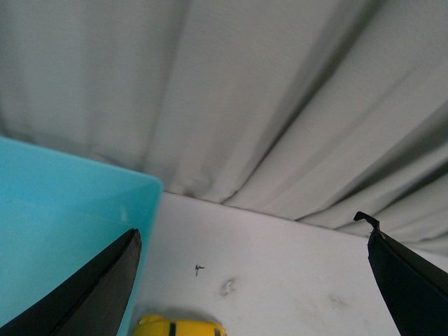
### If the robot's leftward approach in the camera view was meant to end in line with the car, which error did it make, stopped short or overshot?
Stopped short.

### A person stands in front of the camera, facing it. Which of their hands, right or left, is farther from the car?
Left.

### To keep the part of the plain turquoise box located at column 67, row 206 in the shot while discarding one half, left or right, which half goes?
Right.

